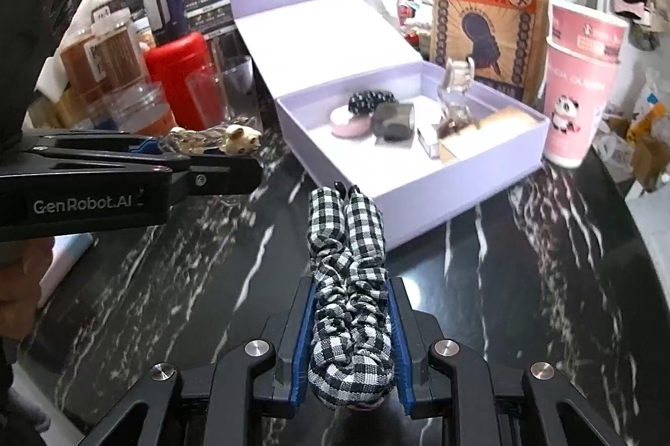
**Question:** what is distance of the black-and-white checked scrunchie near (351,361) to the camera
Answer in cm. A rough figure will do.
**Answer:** Around 9 centimetres.

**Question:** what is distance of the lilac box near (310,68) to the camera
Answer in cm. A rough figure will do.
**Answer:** Around 39 centimetres.

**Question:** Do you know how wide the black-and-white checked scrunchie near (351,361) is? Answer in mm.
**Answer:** Around 25 millimetres.

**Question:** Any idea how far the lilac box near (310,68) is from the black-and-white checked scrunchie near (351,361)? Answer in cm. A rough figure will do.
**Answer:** Around 38 centimetres.

